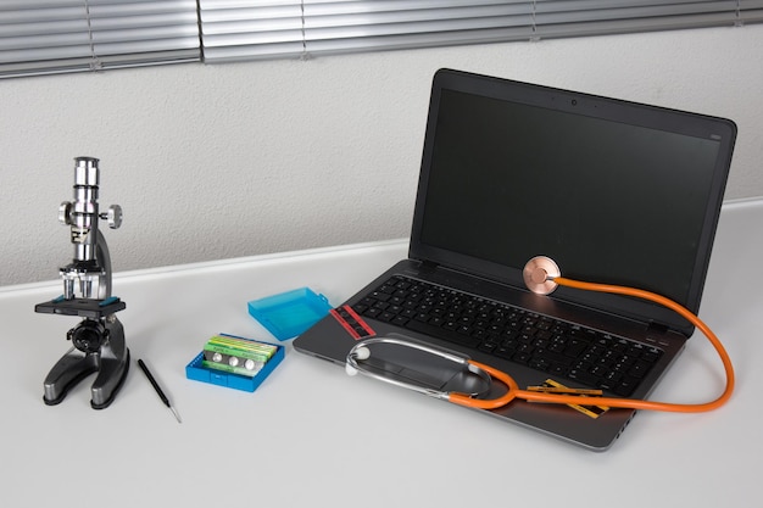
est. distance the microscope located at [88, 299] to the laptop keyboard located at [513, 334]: 0.47 m
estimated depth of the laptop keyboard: 1.58 m
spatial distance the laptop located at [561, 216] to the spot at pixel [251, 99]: 0.48 m
